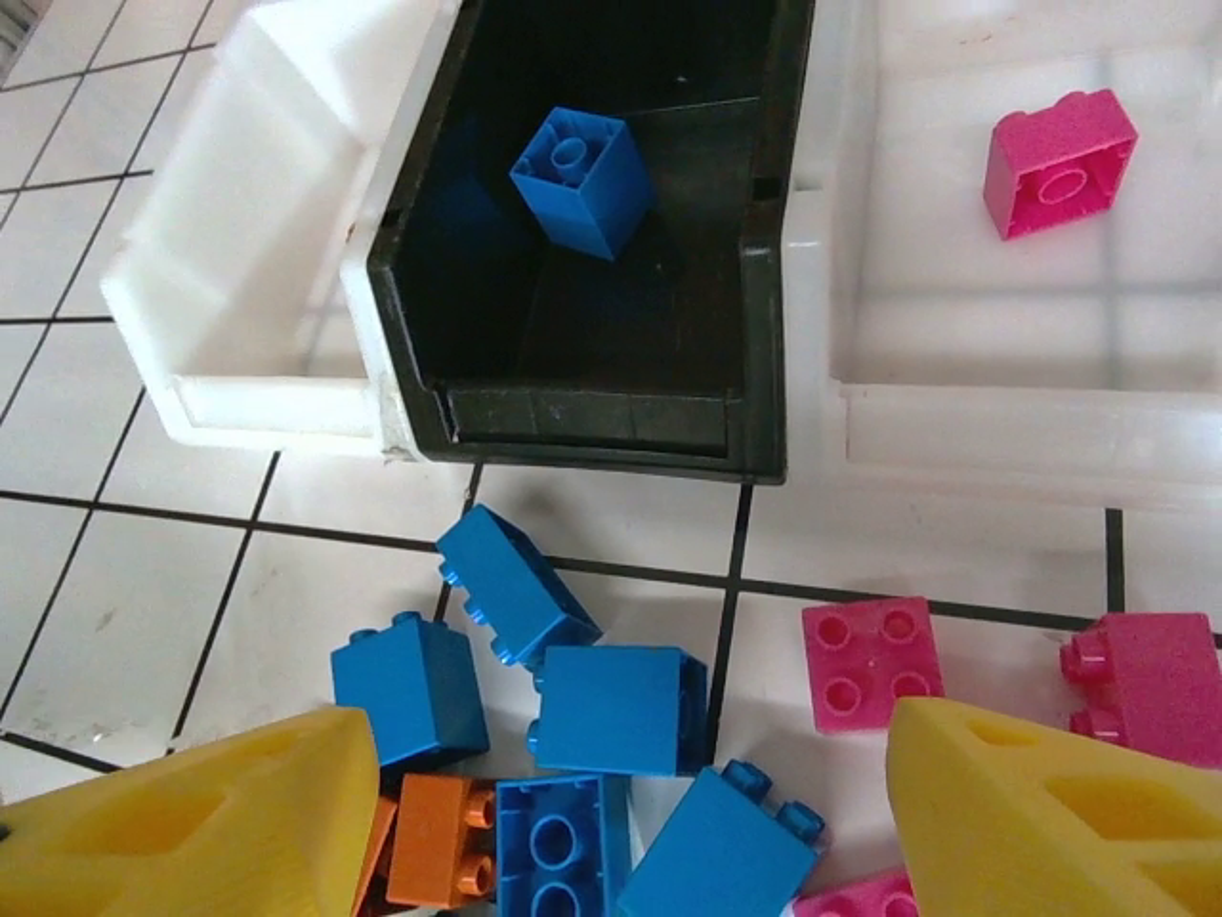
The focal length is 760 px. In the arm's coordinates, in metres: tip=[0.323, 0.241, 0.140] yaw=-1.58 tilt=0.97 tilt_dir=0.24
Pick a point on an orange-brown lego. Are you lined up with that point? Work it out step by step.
Orange-brown lego: at (443, 868)
Going straight down, the gripper lands at: (781, 791)
Gap right in the picture: about -0.086 m
Gap up in the picture: about -0.017 m
Picture right, in the arm's axes = (cos(yaw), sin(yaw)) = (cos(-1.58), sin(-1.58)) = (-0.009, -1.000)
Picture up, in the arm's axes = (-sin(yaw), cos(yaw)) = (1.000, -0.009)
Move = gap right * picture right + gap up * picture up = -0.086 * (-0.009, -1.000) + (-0.017) * (1.000, -0.009) = (-0.016, 0.086) m
Goal = tip + move = (0.323, 0.241) + (-0.016, 0.086) = (0.307, 0.327) m
Distance to move = sqrt((-0.016)^2 + 0.086^2) = 0.087 m
Lined up (within 0.02 m)? 0.087 >= 0.02, so no
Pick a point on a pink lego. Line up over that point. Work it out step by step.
Pink lego: at (1058, 161)
Going straight down, the gripper lands at: (781, 791)
Gap right in the picture: about 0.100 m
Gap up in the picture: about 0.156 m
Picture right, in the arm's axes = (cos(yaw), sin(yaw)) = (cos(-1.58), sin(-1.58)) = (-0.009, -1.000)
Picture up, in the arm's axes = (-sin(yaw), cos(yaw)) = (1.000, -0.009)
Move = gap right * picture right + gap up * picture up = 0.100 * (-0.009, -1.000) + 0.156 * (1.000, -0.009) = (0.155, -0.101) m
Goal = tip + move = (0.323, 0.241) + (0.155, -0.101) = (0.478, 0.140) m
Distance to move = sqrt(0.155^2 + (-0.101)^2) = 0.185 m
Already lined up (within 0.02 m)? 0.185 >= 0.02, so no
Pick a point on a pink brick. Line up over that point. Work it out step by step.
Pink brick: at (1148, 673)
Going straight down, the gripper lands at: (781, 791)
Gap right in the picture: about 0.084 m
Gap up in the picture: about 0.019 m
Picture right, in the arm's axes = (cos(yaw), sin(yaw)) = (cos(-1.58), sin(-1.58)) = (-0.009, -1.000)
Picture up, in the arm's axes = (-sin(yaw), cos(yaw)) = (1.000, -0.009)
Move = gap right * picture right + gap up * picture up = 0.084 * (-0.009, -1.000) + 0.019 * (1.000, -0.009) = (0.018, -0.084) m
Goal = tip + move = (0.323, 0.241) + (0.018, -0.084) = (0.341, 0.157) m
Distance to move = sqrt(0.018^2 + (-0.084)^2) = 0.086 m
Already lined up (within 0.02 m)? 0.086 >= 0.02, so no
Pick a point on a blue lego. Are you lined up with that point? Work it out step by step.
Blue lego: at (579, 176)
Going straight down, the gripper lands at: (781, 791)
Gap right in the picture: about -0.041 m
Gap up in the picture: about 0.195 m
Picture right, in the arm's axes = (cos(yaw), sin(yaw)) = (cos(-1.58), sin(-1.58)) = (-0.009, -1.000)
Picture up, in the arm's axes = (-sin(yaw), cos(yaw)) = (1.000, -0.009)
Move = gap right * picture right + gap up * picture up = -0.041 * (-0.009, -1.000) + 0.195 * (1.000, -0.009) = (0.195, 0.039) m
Goal = tip + move = (0.323, 0.241) + (0.195, 0.039) = (0.518, 0.280) m
Distance to move = sqrt(0.195^2 + 0.039^2) = 0.199 m
Lined up (within 0.02 m)? 0.199 >= 0.02, so no
